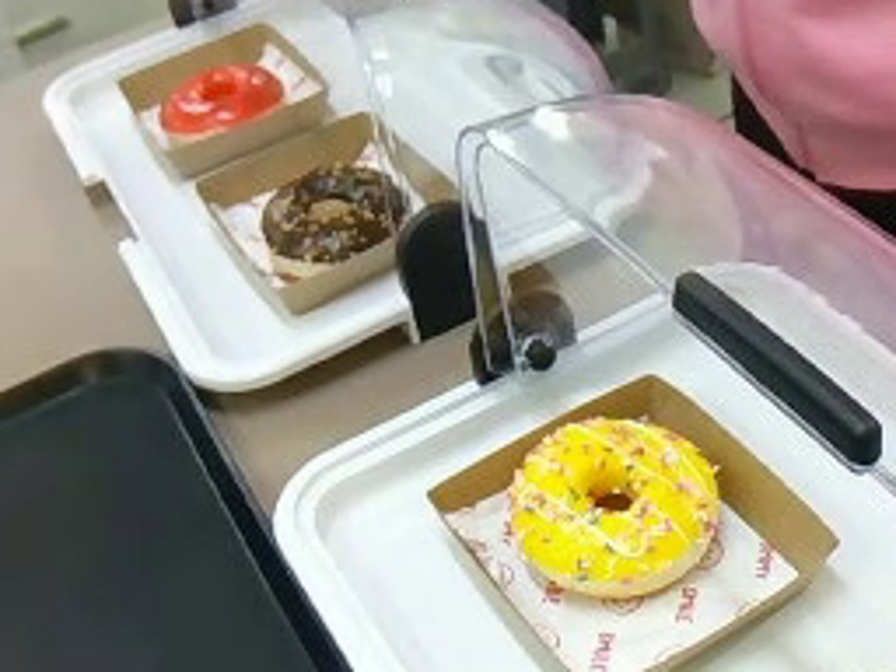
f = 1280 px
spatial distance the chocolate donut @ column 330, row 215 to the red-glazed donut @ column 222, row 96 (centimetres): 16.7
the chocolate donut @ column 330, row 215 span across (centimetres): 8.4
